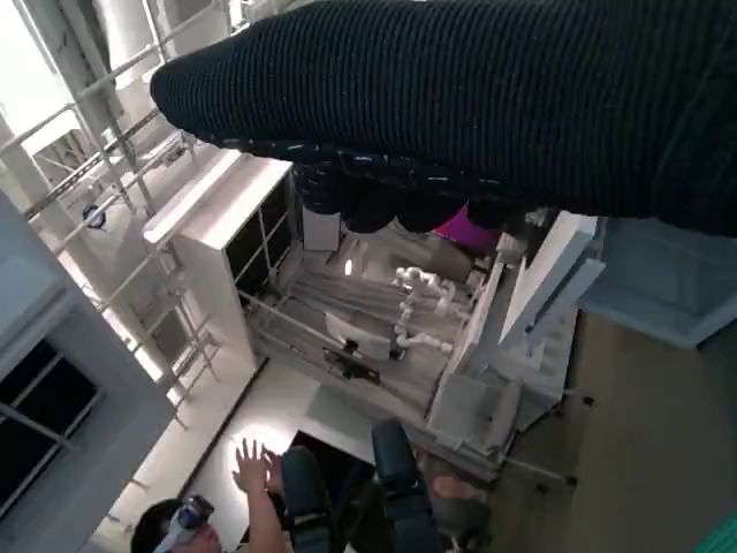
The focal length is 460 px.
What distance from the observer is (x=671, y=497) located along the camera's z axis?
164.2 centimetres

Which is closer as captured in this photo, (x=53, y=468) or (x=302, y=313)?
(x=53, y=468)

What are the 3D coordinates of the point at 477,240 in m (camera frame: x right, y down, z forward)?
(0.487, -0.153, 2.051)

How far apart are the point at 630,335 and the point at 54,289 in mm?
2854

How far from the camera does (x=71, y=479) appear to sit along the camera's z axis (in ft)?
9.373

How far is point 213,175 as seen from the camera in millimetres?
3102

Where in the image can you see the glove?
(484, 104)

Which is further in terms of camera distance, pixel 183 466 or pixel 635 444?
pixel 183 466

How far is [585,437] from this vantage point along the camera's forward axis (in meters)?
2.565

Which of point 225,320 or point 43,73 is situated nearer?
point 43,73

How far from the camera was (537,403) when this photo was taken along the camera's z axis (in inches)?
127.10

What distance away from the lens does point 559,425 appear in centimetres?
302.9

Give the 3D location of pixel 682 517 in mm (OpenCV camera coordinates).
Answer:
(1057, 815, 1552)

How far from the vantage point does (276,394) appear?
4487 mm

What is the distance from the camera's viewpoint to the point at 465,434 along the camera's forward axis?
10.110 feet

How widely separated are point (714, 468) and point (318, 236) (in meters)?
3.994

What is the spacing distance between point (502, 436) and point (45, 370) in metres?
2.658

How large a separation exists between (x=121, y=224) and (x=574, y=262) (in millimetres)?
2512
